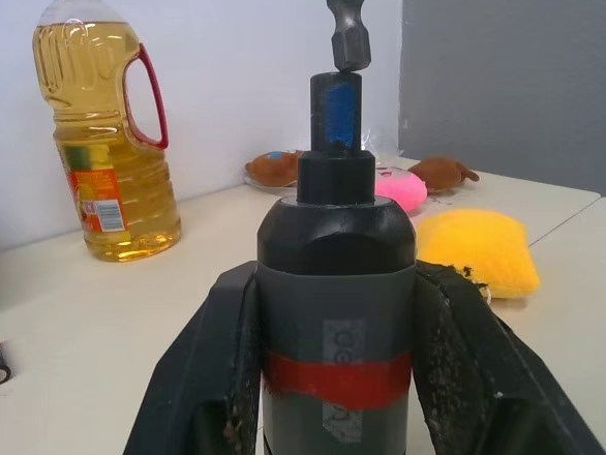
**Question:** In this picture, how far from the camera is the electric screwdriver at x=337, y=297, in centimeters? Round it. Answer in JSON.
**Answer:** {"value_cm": 8}

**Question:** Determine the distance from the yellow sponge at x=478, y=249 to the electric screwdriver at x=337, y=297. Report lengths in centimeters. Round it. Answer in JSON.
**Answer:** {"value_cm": 24}

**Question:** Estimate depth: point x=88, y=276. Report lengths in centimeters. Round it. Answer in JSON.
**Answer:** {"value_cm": 37}

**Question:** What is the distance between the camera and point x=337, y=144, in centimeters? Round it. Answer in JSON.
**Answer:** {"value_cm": 8}

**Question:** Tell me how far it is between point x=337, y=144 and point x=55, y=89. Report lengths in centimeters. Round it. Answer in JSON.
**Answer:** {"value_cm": 35}

